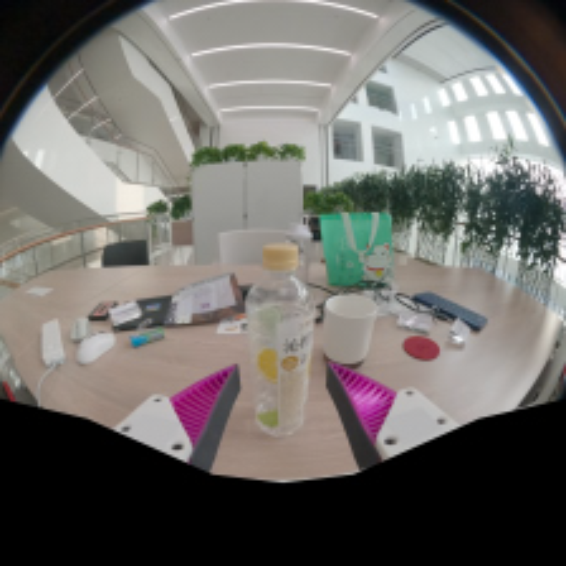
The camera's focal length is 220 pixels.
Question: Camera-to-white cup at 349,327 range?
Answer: Approximately 12.6 inches.

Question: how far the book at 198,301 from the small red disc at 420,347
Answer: 22.5 inches

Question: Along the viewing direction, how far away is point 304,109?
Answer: That's 270.8 inches.

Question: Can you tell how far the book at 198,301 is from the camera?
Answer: That's 23.3 inches.

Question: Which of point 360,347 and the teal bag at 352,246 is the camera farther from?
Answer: The teal bag at 352,246 is further away.

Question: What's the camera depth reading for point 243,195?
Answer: It's about 112.5 inches away.

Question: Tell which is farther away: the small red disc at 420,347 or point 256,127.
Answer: Point 256,127 sits farther back.

